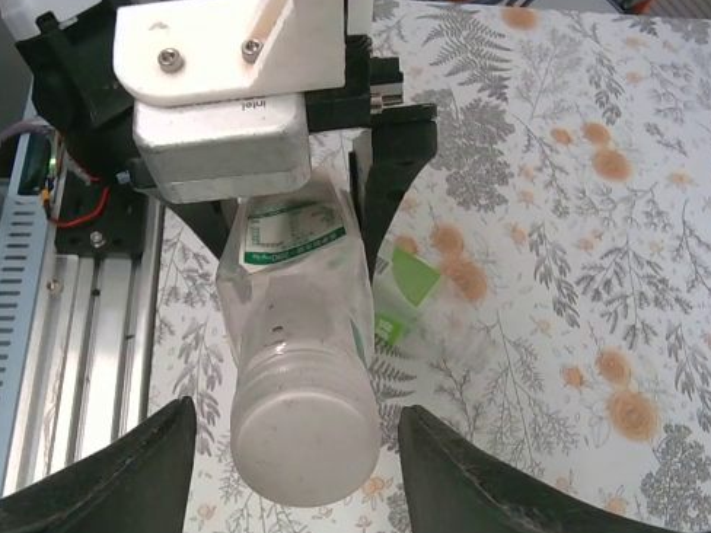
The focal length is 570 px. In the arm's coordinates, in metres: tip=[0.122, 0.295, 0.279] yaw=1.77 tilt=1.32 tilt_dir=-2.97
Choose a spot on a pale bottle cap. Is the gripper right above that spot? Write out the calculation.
Pale bottle cap: pixel (303, 449)
Where the gripper would land: (296, 416)
Offset right in the picture ≈ 0.003 m
Offset up in the picture ≈ -0.008 m
Picture right, in the arm's axes = (cos(yaw), sin(yaw)) = (cos(1.77), sin(1.77)) = (-0.198, 0.980)
Picture up, in the arm's axes = (-sin(yaw), cos(yaw)) = (-0.980, -0.198)
Move = offset right * picture right + offset up * picture up = 0.003 * (-0.198, 0.980) + (-0.008) * (-0.980, -0.198) = (0.007, 0.005) m
Goal = tip + move = (0.122, 0.295) + (0.007, 0.005) = (0.129, 0.300) m
Length of the move = sqrt(0.007^2 + 0.005^2) = 0.009 m
Lined up (within 0.02 m)? 0.009 < 0.02, so yes
